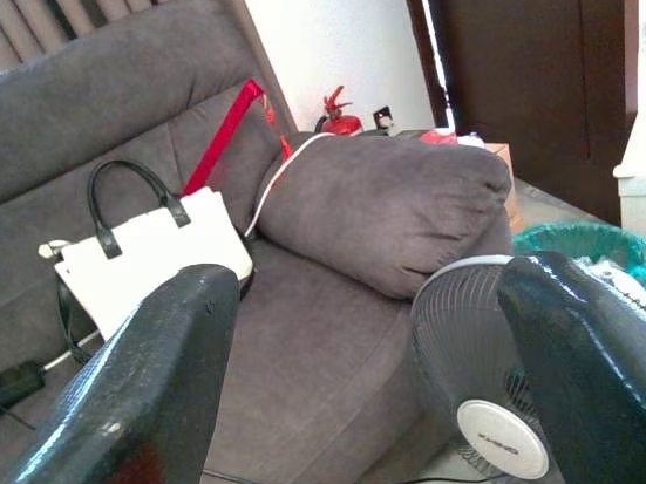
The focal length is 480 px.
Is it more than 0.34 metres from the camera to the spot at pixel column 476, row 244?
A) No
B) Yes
B
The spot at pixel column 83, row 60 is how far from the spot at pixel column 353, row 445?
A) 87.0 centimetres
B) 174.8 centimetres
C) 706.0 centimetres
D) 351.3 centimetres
A
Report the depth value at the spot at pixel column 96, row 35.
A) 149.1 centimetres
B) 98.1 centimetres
B
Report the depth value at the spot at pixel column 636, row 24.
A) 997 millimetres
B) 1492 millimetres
A
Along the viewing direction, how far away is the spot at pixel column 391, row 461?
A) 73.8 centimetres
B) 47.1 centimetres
A
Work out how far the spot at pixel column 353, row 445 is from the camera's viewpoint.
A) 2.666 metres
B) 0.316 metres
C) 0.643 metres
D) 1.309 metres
C
